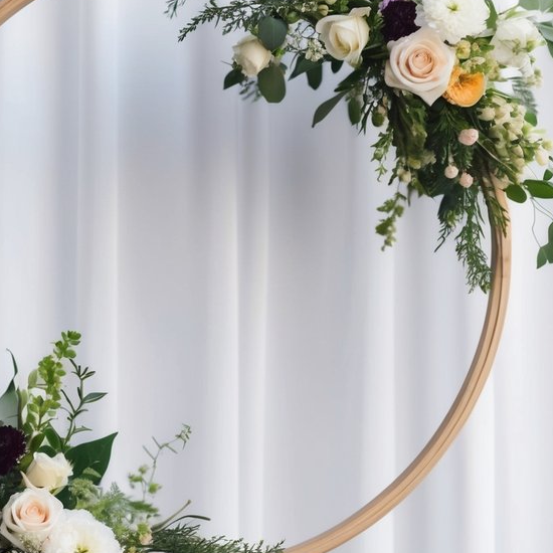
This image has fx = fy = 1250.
Could you estimate how far the floral arrangement seen at <49, 500> is from the camera? I need it in inches.
34.2
open gripper how much for the cream rose seen at <420, 64>? I need it in inches.
2.0
Checking: how far is the cream rose seen at <420, 64> from the white flower cluster seen at <61, 542>? I need it in inches.
16.5
